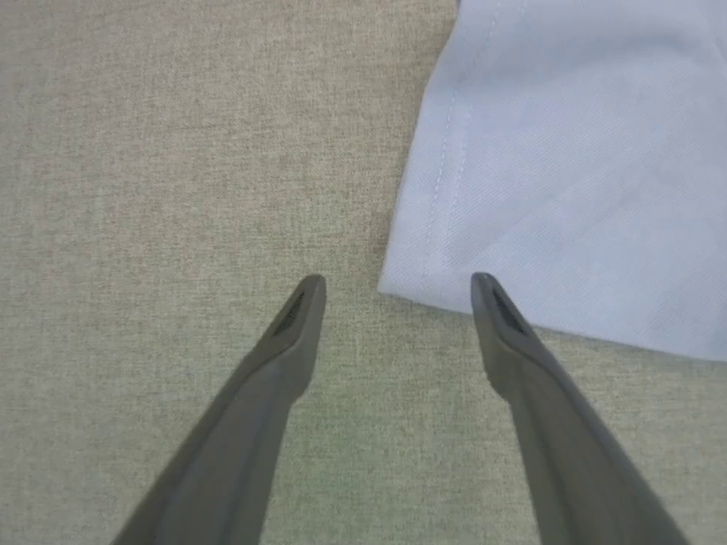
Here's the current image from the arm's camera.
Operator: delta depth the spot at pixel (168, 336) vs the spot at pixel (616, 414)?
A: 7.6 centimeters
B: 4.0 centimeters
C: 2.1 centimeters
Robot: C
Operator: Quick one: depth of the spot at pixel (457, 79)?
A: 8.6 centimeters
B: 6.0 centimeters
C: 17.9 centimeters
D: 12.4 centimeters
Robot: D
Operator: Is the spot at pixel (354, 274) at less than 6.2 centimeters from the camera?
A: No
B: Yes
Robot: A
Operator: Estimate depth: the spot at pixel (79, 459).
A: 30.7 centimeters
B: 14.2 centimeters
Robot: B
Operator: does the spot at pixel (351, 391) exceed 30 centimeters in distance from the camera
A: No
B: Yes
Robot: A
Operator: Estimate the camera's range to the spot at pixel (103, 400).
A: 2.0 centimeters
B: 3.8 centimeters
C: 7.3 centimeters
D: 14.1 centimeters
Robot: D
